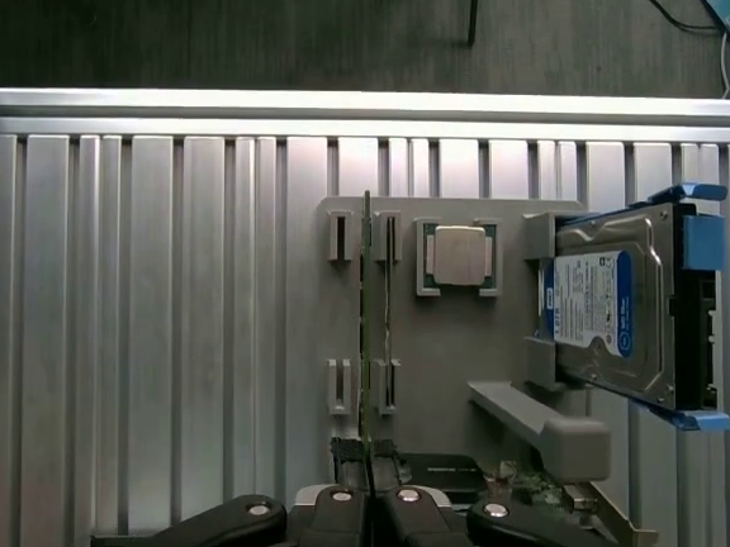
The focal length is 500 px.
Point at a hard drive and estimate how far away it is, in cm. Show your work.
Location: (626, 305)
Endpoints: (627, 209), (627, 395)
Span in pixels = 395 - 209 = 186 px
Actual span ≈ 10.2 cm
Depth = focal length * actual span / span in pixels = 500 * 10.2 / 186 = 27.4 cm
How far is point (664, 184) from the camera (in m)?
0.401
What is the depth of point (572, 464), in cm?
24.3
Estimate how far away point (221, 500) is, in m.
0.377
